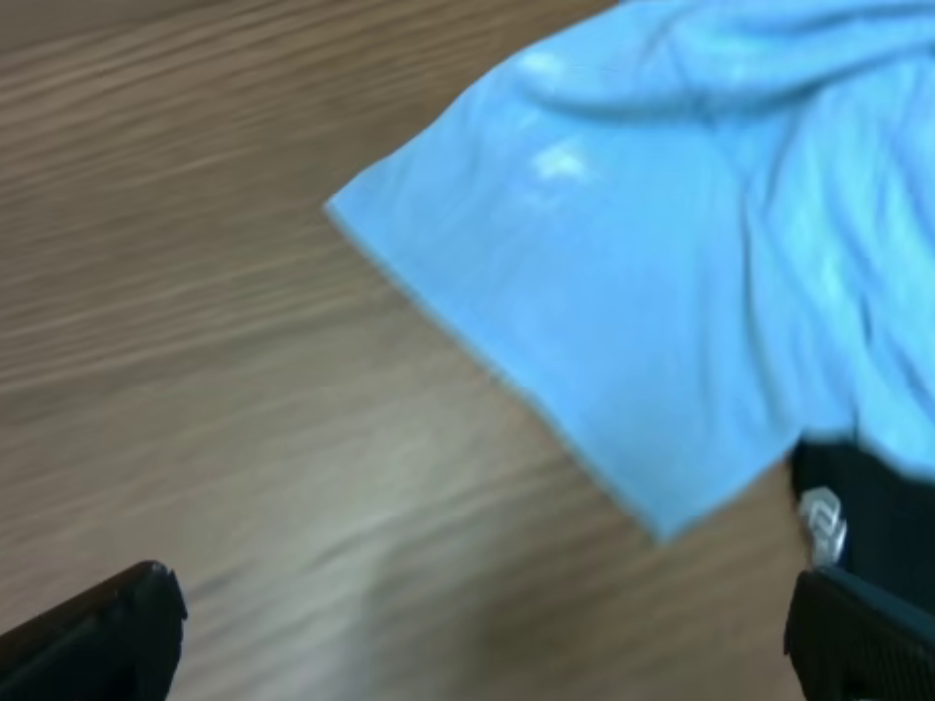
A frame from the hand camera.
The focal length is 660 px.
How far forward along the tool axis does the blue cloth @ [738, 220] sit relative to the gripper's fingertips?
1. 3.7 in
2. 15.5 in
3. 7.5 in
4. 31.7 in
3
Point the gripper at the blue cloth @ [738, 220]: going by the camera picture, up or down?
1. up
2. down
1
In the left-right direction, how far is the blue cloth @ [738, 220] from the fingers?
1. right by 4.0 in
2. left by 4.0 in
1
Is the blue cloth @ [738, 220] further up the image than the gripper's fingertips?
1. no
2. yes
2
